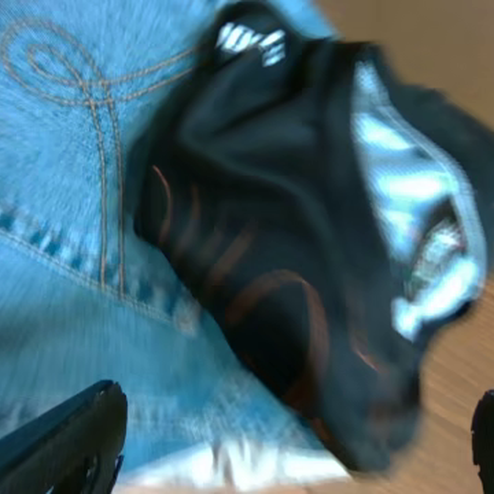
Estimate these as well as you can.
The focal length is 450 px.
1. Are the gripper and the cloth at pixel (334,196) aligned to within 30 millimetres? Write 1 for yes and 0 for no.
1
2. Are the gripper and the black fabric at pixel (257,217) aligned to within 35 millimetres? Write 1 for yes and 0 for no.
1
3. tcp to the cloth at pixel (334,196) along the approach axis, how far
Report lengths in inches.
4.1 inches
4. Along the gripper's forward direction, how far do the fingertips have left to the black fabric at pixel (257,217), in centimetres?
9.2 centimetres
